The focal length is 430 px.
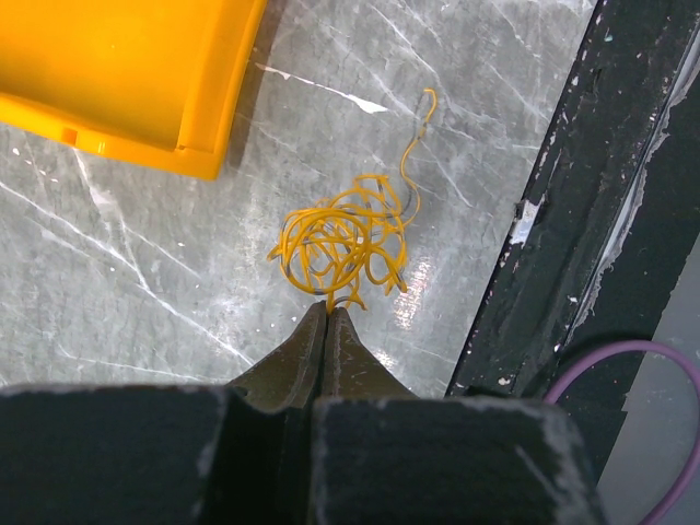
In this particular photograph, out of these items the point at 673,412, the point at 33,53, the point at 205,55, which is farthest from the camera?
the point at 673,412

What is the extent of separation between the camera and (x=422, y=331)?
0.295m

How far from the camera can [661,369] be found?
0.296 m

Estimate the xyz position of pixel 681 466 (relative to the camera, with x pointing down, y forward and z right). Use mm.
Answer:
(146, 307, 242)

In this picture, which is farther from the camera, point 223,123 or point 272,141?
point 272,141

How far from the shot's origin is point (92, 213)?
28.0 centimetres

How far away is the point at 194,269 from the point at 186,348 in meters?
0.056

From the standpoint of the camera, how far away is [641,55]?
0.879 feet

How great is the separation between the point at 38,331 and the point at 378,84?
0.283m

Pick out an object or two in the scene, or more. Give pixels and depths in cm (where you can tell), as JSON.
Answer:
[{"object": "yellow bin", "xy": [131, 77], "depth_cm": 26.7}, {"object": "yellow coil", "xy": [345, 241]}]

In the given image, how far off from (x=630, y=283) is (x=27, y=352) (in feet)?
1.363

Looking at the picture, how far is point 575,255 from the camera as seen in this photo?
28.6cm

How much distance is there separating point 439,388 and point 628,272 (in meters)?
0.150

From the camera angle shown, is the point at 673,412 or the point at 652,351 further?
the point at 673,412

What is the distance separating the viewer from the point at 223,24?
226mm

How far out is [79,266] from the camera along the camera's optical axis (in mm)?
285

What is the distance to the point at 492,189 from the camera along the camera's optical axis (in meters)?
0.281

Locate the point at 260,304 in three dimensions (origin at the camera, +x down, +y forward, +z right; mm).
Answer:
(27, 290, -59)
